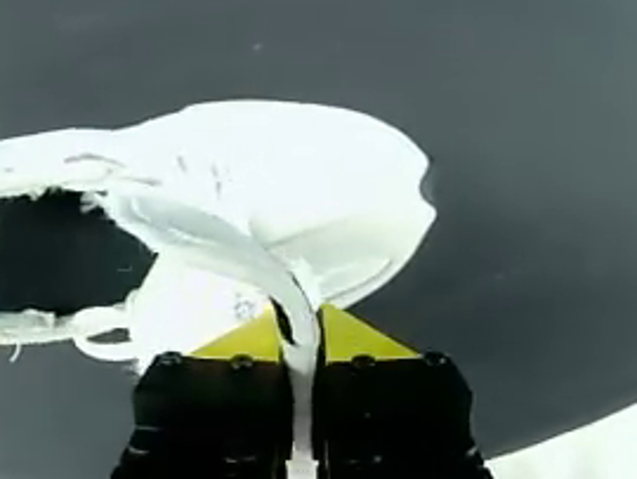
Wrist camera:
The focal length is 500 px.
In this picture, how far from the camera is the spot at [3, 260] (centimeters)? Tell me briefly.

In this image, the depth of the spot at [3, 260] is roughly 19.5 cm.

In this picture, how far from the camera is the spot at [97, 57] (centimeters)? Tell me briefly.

In this image, the depth of the spot at [97, 57] is roughly 22.4 cm.

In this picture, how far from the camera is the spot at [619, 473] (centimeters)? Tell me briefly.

In this image, the depth of the spot at [619, 473] is roughly 126.9 cm.

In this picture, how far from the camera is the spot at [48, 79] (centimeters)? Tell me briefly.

In this image, the depth of the spot at [48, 79] is roughly 22.1 cm.

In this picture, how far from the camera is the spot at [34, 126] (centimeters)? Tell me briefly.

In this image, the depth of the spot at [34, 126] is roughly 22.3 cm.

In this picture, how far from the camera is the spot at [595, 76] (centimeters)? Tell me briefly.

In this image, the depth of the spot at [595, 76] is roughly 27.4 cm.

